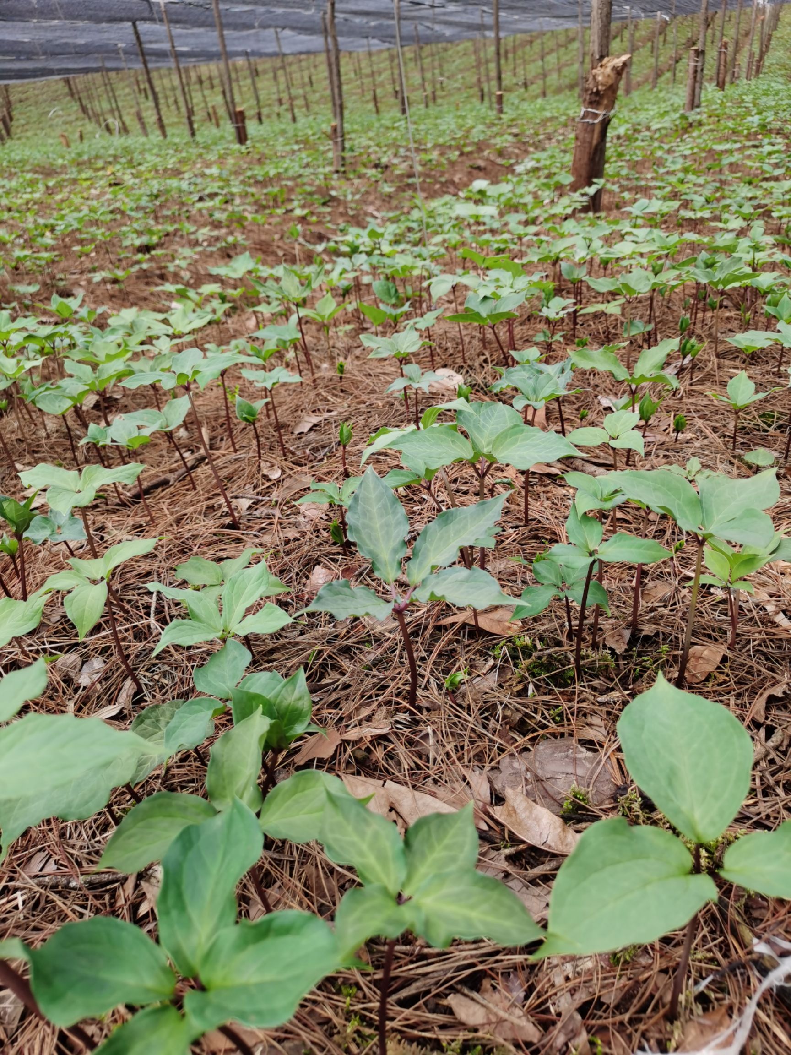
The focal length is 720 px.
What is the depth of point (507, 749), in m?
0.456
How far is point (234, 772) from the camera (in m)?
0.364
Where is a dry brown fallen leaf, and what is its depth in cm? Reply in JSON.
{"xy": [494, 1014], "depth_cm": 34.3}
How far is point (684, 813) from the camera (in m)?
0.312
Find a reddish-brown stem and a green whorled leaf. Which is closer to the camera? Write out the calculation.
Reddish-brown stem: at (212, 462), depth ≈ 73.8 cm
Green whorled leaf: at (205, 883), depth ≈ 29.6 cm
Comparison: 29.6 < 73.8
Closer: green whorled leaf
